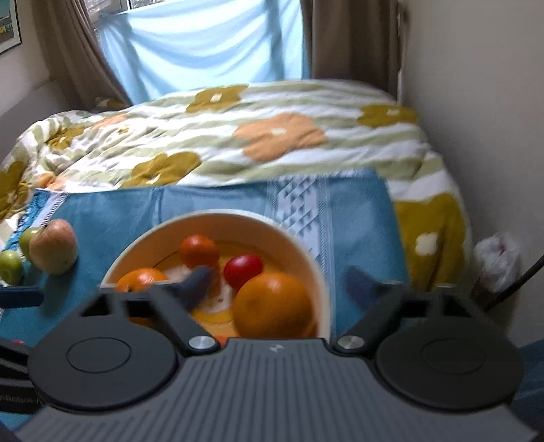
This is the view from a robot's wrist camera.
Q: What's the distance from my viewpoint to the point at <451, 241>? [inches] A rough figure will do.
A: ~17 inches
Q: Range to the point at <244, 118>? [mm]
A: ~889 millimeters
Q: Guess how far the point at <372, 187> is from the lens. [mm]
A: ~285 millimeters
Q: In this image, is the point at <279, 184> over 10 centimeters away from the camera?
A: yes
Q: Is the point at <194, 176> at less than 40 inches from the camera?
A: yes
